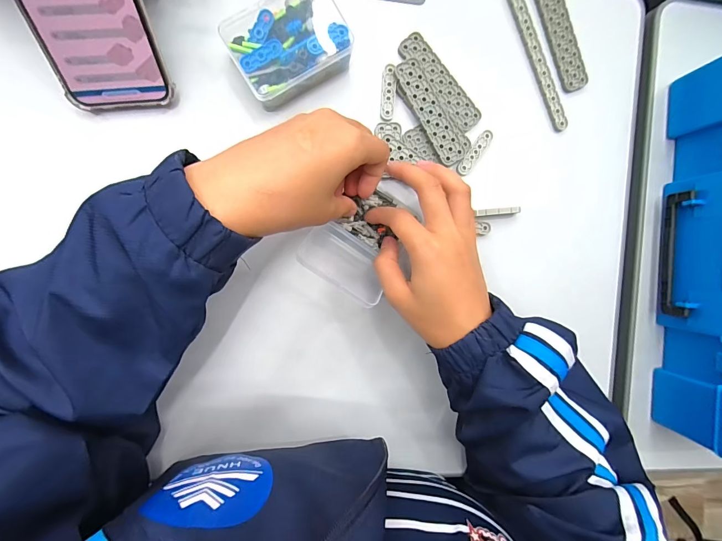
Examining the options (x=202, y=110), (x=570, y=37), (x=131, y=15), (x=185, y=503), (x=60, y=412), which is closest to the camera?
(x=185, y=503)

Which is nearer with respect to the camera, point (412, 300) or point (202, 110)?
point (412, 300)

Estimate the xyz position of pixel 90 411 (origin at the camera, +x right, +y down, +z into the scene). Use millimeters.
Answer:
(-164, 86, 210)

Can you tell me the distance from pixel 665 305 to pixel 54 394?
1.647 ft

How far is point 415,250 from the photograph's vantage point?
247mm

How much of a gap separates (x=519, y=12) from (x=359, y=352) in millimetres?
354

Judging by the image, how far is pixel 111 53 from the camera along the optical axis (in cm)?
26.2

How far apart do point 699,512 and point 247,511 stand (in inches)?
62.38

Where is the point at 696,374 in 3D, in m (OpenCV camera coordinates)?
(0.312, 0.097, 0.321)

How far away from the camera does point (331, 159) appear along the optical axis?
0.668 ft

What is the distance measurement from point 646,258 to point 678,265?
0.089ft

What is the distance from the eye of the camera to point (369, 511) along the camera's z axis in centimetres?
17.7

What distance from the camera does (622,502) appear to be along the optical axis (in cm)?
26.4

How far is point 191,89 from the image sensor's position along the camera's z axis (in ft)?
0.984

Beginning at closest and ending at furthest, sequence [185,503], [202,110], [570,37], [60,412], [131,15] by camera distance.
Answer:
[185,503] → [60,412] → [131,15] → [202,110] → [570,37]

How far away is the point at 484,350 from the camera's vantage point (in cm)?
24.5

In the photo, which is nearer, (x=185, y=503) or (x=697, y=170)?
(x=185, y=503)

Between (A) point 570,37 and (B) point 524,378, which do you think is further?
(A) point 570,37

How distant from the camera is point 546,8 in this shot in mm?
327

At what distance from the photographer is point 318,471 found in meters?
0.224

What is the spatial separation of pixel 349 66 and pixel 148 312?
26.5 cm

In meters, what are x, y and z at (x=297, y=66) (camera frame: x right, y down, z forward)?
(-0.051, -0.166, 0.281)

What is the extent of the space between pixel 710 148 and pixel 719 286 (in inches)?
5.05
